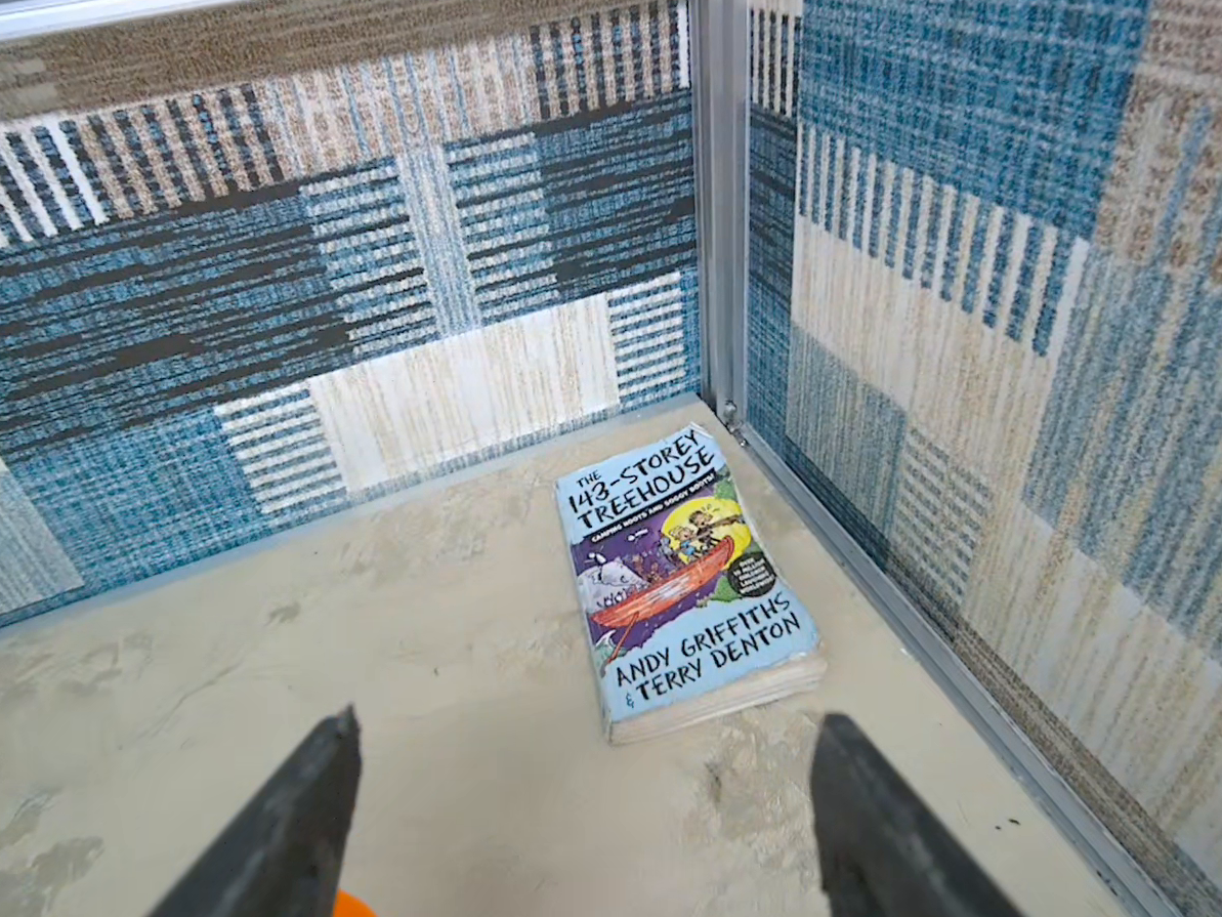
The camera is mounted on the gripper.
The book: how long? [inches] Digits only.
7.7
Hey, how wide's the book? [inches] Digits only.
4.8
